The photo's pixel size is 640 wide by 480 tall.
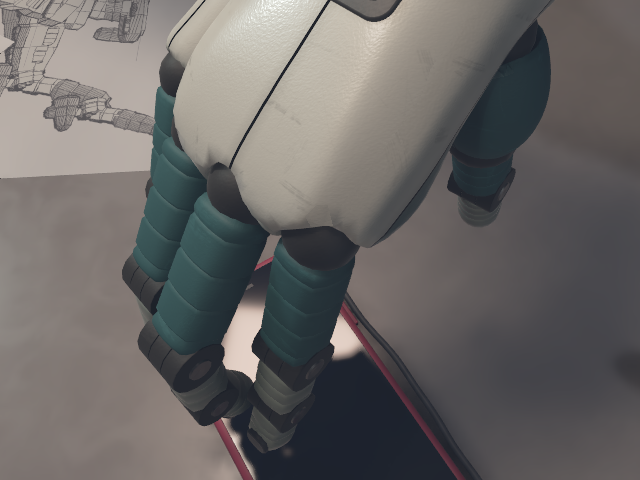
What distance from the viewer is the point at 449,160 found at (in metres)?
0.329

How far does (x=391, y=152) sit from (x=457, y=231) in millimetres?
197

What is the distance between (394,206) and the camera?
12.2cm

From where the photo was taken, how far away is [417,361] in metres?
0.271

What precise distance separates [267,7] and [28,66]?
31.0 cm

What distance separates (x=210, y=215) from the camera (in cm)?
13.4

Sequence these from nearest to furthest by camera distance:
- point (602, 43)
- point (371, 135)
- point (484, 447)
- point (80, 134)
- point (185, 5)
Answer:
1. point (371, 135)
2. point (484, 447)
3. point (80, 134)
4. point (602, 43)
5. point (185, 5)

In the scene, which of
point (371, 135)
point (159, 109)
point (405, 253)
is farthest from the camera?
point (405, 253)

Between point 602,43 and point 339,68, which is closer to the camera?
point 339,68

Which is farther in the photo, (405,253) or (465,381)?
(405,253)

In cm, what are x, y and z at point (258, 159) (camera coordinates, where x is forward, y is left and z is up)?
(12.3, 1.2, 1.6)

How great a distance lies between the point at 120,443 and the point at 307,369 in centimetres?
14.2

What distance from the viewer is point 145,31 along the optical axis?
1.287ft

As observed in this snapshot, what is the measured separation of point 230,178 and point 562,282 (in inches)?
8.29

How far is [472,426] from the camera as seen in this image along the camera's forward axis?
10.05 inches

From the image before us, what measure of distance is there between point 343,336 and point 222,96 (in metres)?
0.159

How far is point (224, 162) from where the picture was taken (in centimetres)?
12.8

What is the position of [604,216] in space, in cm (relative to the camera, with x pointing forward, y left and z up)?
(30.7, -14.3, 1.2)

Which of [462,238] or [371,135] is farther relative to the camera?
[462,238]

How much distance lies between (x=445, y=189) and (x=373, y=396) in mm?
120

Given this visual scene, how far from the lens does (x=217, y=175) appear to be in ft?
0.429

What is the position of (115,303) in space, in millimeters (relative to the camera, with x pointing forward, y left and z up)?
(292, 98, -30)

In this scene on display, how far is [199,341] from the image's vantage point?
0.481ft
